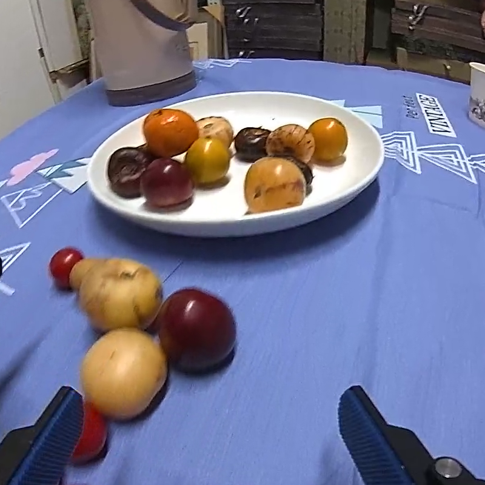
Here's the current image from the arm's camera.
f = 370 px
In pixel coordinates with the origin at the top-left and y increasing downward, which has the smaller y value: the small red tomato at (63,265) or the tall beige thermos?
The tall beige thermos
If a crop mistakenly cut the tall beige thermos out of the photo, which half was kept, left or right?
Right
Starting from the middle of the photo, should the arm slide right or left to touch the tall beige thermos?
Left
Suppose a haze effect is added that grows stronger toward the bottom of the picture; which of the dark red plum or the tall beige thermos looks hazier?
The dark red plum
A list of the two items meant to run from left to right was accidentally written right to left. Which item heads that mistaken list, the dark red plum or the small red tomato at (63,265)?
The dark red plum
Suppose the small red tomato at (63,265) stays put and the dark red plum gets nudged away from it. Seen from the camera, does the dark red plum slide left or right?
Right
